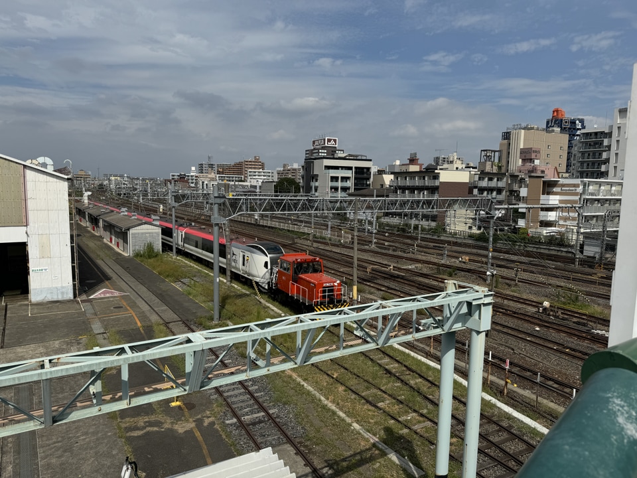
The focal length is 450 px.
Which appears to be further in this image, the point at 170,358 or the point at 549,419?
the point at 170,358

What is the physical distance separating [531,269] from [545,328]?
1374cm

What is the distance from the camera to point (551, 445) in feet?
4.02

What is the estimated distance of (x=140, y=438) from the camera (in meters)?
11.5

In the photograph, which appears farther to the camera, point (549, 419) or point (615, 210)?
point (615, 210)

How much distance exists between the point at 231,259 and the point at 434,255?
1803cm

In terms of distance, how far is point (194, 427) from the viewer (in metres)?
12.0

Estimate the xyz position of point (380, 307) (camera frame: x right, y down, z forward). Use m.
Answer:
(1.21, 1.34, 8.77)

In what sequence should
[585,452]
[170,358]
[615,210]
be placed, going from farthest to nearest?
[615,210]
[170,358]
[585,452]

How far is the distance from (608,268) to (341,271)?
19.5 meters

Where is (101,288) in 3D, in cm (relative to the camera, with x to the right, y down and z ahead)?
(-1312, 298, 2720)

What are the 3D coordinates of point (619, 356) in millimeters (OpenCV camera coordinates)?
(953, 373, 1428)

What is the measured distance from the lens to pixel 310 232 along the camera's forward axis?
50.4 m

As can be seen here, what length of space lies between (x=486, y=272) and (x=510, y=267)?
6.52 metres

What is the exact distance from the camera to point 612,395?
1.33 meters

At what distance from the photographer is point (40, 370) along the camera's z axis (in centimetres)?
540

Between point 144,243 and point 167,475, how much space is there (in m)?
30.5

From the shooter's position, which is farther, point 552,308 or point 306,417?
point 552,308

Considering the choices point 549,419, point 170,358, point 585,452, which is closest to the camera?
point 585,452

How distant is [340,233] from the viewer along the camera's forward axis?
52.1 meters

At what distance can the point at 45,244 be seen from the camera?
24250 millimetres

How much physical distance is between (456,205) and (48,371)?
129ft

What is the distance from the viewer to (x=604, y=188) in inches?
2048
